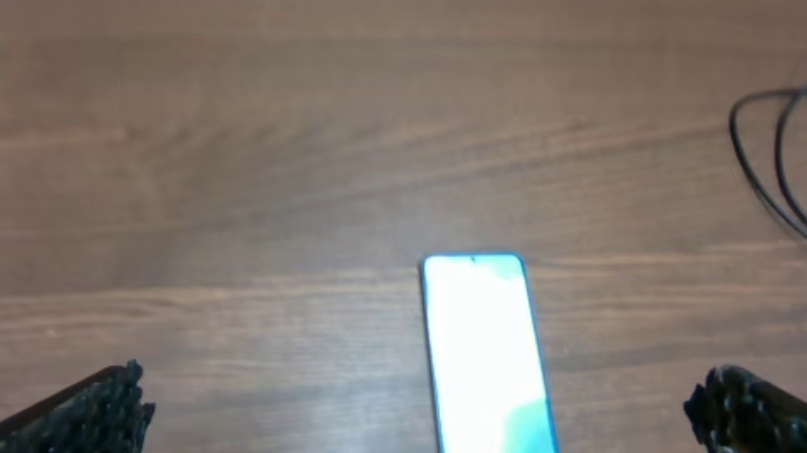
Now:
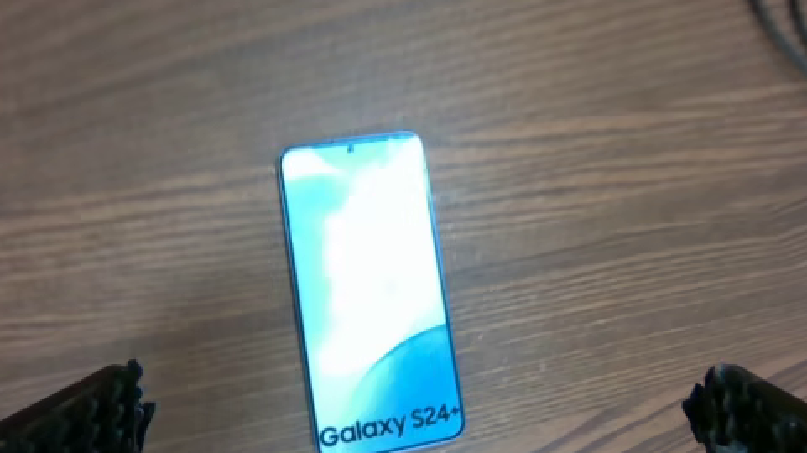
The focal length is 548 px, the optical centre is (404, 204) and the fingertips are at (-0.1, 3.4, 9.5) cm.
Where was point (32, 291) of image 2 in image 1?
[242, 341]
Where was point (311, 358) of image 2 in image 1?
[440, 415]
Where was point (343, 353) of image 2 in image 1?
[466, 412]
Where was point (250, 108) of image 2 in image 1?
[402, 227]
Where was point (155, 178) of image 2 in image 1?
[335, 269]
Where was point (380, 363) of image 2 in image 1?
[494, 423]
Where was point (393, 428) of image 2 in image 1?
out of view
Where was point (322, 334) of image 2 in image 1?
[451, 396]
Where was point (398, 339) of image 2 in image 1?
[509, 406]
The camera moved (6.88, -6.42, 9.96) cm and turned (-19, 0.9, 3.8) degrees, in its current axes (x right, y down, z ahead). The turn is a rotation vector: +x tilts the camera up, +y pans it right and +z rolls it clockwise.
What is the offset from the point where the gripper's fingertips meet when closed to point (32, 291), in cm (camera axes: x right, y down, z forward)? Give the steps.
Match in image 1: (242, 341)
Lens distortion: small
Without the rotation = (242, 341) rotated by (19, -0.9, -3.8) degrees = (241, 167)
Parallax in x = 241 - 32 = 209 px
Pixels from centre = 241 - 404 = -163 px
Depth = (focal length * move right - pixels from centre * move ahead) / parallax = (548 * 6.88 - (-163) * 9.96) / 209 = (3770.24 - (-1623.48)) / 209 = 5393.72 / 209 = 25.8 cm
Right of the camera ≈ -17.7 cm
Down from the camera ≈ 4.1 cm
From the fingertips = (right, down, depth) - fingertips = (-17.7, 4.1, 25.8) - (-0.1, 3.4, 9.5) = (-17.6, 0.7, 16.3) cm
Would the fingertips close on that exact spot? no
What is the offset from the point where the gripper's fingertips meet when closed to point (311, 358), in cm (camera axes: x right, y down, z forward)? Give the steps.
Match in image 1: (440, 415)
Lens distortion: small
Without the rotation = (440, 415) rotated by (19, -0.9, -3.8) degrees = (436, 221)
Parallax in y = 221 - 358 = -137 px
Pixels from centre = 221 - 204 = 17 px
Depth = (focal length * move down - pixels from centre * move ahead) / parallax = (548 * (-6.42) - 17 * 9.96) / (-137) = (-3518.16 - 169.32) / (-137) = -3687.48 / (-137) = 26.9 cm
Right of the camera = (x - centre x) * depth / focal length = (311 - 404) * 26.9 / 548 = -4.6 cm
Down from the camera = (y - centre y) * depth / focal length = (358 - 204) * 26.9 / 548 = 7.6 cm
From the fingertips = (right, down, depth) - fingertips = (-4.6, 7.6, 26.9) - (-0.1, 3.4, 9.5) = (-4.5, 4.2, 17.4) cm
Would the fingertips close on that exact spot? no
